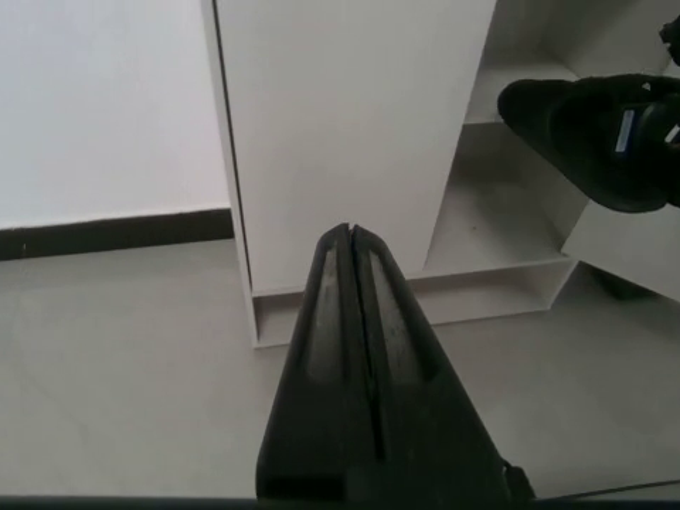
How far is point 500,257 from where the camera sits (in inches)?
24.29

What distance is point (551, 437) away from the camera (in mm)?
585

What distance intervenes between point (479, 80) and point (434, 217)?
180 millimetres

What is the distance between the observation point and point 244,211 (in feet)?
1.461

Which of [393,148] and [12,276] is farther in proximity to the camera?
[12,276]

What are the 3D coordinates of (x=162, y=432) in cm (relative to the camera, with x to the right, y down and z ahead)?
(-21.8, 21.8, 54.3)

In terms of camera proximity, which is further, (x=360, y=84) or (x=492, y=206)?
(x=492, y=206)

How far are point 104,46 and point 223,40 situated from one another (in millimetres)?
288

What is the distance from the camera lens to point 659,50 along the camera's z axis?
1.506 ft

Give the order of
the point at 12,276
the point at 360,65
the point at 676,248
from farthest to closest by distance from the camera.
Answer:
the point at 12,276 > the point at 676,248 > the point at 360,65

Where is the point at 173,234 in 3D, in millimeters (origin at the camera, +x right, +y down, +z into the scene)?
(-265, -32, 714)

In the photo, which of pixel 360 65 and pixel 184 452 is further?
pixel 184 452

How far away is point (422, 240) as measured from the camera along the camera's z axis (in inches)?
21.19

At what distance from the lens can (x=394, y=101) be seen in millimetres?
401

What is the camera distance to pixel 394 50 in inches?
14.50

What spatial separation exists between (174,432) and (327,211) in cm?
33.1

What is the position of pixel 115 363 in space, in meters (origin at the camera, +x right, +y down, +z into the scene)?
(-0.301, 0.145, 0.592)

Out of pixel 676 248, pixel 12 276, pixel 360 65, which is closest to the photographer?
pixel 360 65

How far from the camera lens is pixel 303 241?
19.36 inches

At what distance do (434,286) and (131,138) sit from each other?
479 millimetres

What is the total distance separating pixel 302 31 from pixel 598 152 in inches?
9.51

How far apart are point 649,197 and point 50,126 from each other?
0.653 meters

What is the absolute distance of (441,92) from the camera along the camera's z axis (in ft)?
1.333
